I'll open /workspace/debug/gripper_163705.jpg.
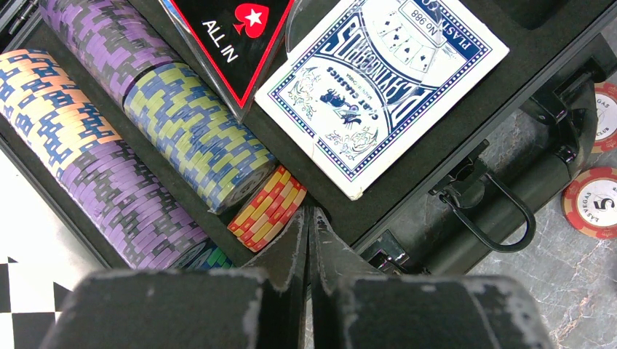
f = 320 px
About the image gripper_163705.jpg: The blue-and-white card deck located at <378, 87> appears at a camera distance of 13.2 cm.
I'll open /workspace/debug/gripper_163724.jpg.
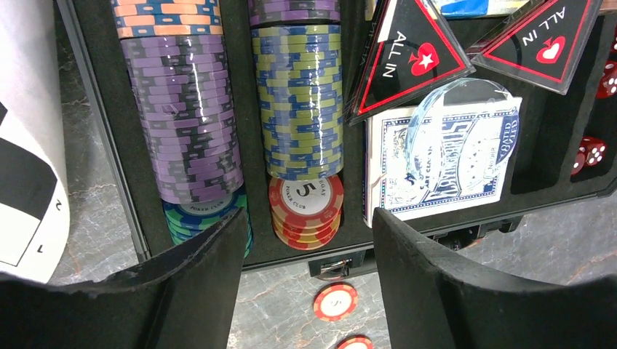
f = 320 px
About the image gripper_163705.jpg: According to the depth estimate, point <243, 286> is 3.3 cm from the camera.
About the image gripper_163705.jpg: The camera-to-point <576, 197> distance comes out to 17.5 cm.
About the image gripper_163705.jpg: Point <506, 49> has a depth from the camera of 12.7 cm.
